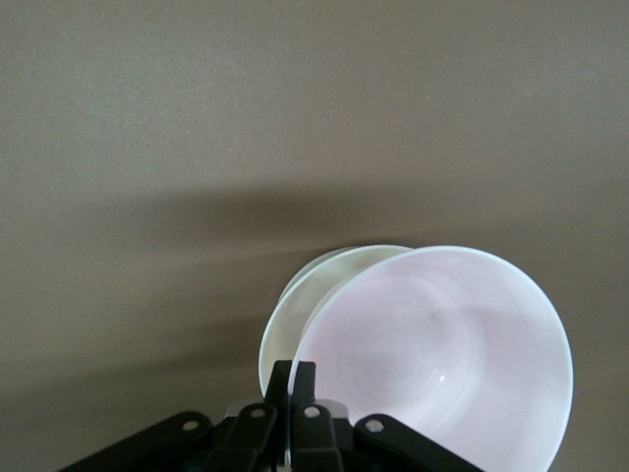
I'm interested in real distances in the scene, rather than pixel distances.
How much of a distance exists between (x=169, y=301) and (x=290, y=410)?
11.7 centimetres

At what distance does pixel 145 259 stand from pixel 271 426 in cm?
13.1

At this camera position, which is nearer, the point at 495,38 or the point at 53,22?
the point at 53,22

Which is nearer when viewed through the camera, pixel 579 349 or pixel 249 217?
pixel 249 217

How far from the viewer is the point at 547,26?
22.8 cm

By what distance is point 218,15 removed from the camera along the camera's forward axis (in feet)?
0.622

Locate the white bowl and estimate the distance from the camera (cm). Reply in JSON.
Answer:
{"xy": [295, 305], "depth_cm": 21.6}

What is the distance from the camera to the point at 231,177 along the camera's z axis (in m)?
0.207

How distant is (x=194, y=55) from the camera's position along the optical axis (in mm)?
191

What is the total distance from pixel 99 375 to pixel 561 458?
0.355 m

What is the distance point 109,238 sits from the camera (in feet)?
0.657

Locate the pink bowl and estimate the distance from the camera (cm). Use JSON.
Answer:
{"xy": [442, 344], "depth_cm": 19.8}

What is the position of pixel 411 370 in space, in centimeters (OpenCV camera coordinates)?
(5.0, 6.9, 20.2)

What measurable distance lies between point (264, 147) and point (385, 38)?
3.56 inches

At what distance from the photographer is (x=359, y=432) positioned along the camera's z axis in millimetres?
107

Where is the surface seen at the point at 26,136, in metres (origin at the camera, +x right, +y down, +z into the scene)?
(-0.141, -0.050, 0.183)

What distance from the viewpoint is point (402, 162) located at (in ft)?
0.743

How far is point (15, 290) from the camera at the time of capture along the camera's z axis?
0.196 meters

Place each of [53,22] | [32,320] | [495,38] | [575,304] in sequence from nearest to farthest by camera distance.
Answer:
[53,22]
[32,320]
[495,38]
[575,304]
